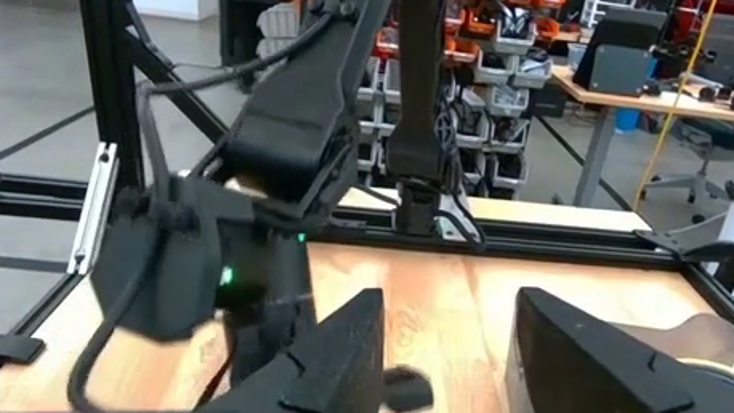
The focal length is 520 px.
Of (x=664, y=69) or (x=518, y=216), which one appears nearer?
(x=518, y=216)

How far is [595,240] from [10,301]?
191.8 centimetres

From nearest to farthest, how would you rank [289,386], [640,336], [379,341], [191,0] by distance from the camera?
[289,386], [379,341], [640,336], [191,0]

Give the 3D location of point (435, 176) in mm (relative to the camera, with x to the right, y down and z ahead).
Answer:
(82, -35, 613)

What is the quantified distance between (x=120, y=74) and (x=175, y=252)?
0.42 m

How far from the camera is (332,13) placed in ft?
1.07

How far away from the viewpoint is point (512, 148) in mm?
2257

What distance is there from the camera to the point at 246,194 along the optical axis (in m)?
0.28

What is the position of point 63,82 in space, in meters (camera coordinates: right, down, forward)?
(-2.184, -0.894, 3.879)

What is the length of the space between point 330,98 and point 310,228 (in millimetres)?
77

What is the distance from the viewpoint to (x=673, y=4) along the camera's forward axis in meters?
3.81

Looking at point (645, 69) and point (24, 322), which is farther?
point (645, 69)

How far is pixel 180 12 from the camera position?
492.3 cm

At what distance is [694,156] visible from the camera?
3.55 meters

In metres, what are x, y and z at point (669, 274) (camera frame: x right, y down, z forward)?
(0.404, 0.091, 0.664)

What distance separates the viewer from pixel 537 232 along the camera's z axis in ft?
2.31

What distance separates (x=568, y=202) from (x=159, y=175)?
2883 mm

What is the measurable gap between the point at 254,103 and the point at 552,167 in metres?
3.28

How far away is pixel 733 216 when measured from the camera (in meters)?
1.76

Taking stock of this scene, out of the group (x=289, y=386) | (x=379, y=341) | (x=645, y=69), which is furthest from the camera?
(x=645, y=69)

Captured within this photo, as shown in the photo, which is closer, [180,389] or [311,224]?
[311,224]

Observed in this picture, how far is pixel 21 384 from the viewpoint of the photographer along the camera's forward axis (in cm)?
42.4

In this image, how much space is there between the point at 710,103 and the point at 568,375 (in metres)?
2.60
